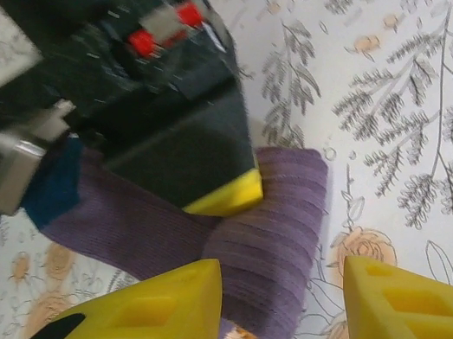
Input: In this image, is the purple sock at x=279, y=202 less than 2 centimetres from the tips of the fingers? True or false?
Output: false
